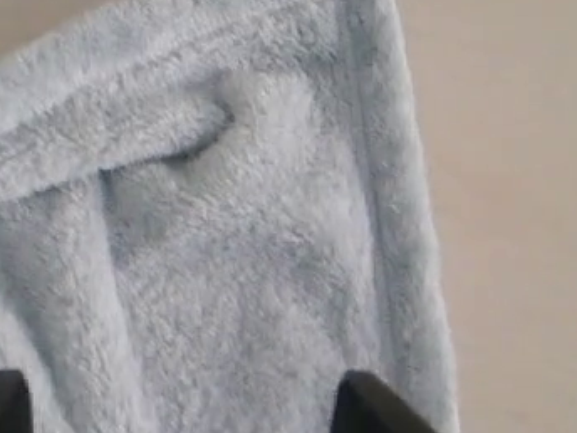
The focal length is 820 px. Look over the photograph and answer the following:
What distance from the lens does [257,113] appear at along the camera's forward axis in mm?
278

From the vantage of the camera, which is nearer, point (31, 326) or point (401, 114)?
point (31, 326)

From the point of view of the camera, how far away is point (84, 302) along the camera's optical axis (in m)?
0.252

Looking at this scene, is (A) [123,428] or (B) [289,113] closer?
(A) [123,428]

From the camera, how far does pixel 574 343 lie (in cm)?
28.1

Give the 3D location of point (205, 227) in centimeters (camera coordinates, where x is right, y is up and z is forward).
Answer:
(-2.7, -0.4, 26.5)

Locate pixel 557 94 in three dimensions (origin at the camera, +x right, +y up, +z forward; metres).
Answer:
(0.093, 0.042, 0.303)

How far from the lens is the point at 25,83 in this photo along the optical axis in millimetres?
263

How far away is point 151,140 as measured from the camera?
0.270 m

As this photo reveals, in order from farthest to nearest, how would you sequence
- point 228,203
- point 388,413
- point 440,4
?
point 440,4 → point 228,203 → point 388,413

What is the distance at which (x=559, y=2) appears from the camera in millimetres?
314

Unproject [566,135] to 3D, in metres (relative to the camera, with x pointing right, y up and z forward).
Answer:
(0.095, 0.028, 0.300)

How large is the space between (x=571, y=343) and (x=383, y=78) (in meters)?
0.106

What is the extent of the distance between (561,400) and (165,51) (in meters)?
0.171

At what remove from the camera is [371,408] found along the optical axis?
0.106 meters

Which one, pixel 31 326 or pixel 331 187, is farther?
pixel 331 187

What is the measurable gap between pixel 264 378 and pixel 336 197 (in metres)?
0.063

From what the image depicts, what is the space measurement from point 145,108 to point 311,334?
0.092 m

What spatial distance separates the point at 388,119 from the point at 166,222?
0.084 meters

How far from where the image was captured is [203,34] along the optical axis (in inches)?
11.17

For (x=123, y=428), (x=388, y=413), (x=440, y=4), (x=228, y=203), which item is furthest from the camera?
(x=440, y=4)

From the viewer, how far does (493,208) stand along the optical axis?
0.945 feet

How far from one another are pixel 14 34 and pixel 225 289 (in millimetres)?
113
